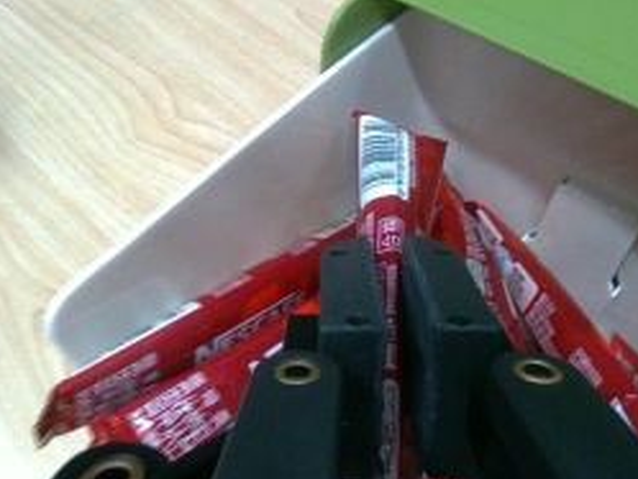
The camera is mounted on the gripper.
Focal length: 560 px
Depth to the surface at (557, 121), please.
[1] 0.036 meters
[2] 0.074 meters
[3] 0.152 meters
3
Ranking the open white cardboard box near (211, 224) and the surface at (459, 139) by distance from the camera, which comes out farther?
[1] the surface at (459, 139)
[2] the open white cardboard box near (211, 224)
1
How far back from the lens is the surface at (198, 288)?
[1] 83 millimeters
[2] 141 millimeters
2
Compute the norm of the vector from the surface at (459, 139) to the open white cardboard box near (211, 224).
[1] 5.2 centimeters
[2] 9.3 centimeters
2
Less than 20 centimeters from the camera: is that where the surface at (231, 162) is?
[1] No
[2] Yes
2
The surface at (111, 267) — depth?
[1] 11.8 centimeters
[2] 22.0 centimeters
1
